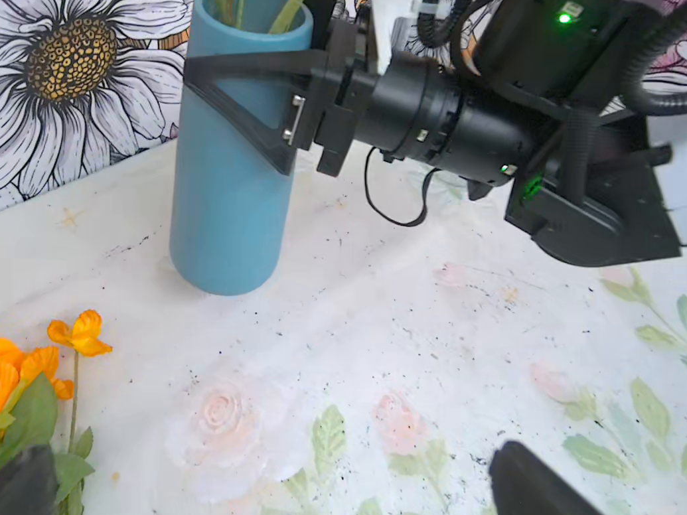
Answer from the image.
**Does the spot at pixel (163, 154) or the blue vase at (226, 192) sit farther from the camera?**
I think the spot at pixel (163, 154).

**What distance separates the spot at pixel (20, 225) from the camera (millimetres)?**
The spot at pixel (20, 225) sits about 439 millimetres away.

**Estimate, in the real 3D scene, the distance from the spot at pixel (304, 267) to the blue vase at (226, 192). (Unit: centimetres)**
Straight line: 20.3 centimetres.

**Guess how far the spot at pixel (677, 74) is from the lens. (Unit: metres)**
0.617 metres.

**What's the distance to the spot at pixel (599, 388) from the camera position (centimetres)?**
The camera is 47.3 centimetres from the spot at pixel (599, 388).

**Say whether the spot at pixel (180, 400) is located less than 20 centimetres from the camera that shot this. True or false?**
false

